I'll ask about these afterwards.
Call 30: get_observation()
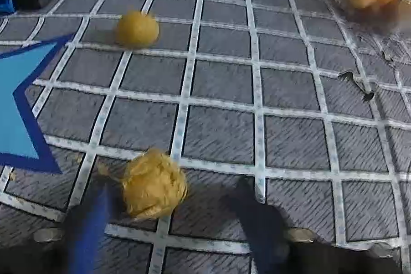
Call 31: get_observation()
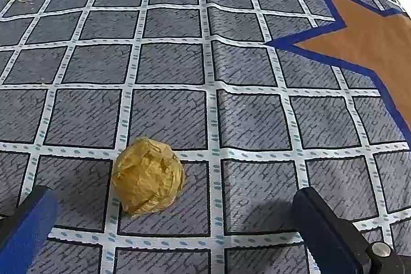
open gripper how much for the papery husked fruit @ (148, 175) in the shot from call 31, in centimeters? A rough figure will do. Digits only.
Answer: 3
